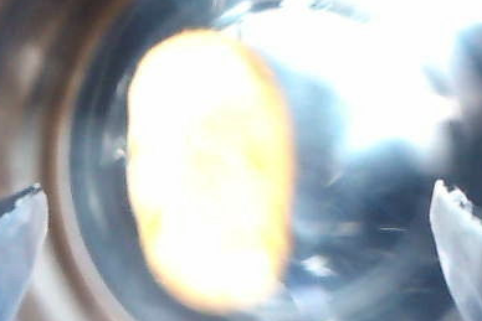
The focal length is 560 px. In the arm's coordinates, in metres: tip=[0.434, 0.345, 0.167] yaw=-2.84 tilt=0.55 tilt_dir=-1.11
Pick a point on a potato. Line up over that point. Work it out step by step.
Potato: pixel (210, 170)
Where the gripper would land: (268, 217)
Offset right in the image ≈ -0.018 m
Offset up in the image ≈ 0.014 m
Image right, in the arm's axes = (cos(yaw), sin(yaw)) = (cos(-2.84), sin(-2.84)) = (-0.955, -0.297)
Image up, in the arm's axes = (-sin(yaw), cos(yaw)) = (0.297, -0.955)
Move = offset right × image right + offset up × image up = -0.018 × (-0.955, -0.297) + 0.014 × (0.297, -0.955) = (0.021, -0.008) m
Target = tip + move = (0.434, 0.345) + (0.021, -0.008) = (0.455, 0.337) m
Distance to move = √(0.021² + (-0.008)²) = 0.022 m
Lined up already (within 0.02 m)? 0.022 ≥ 0.02, so no
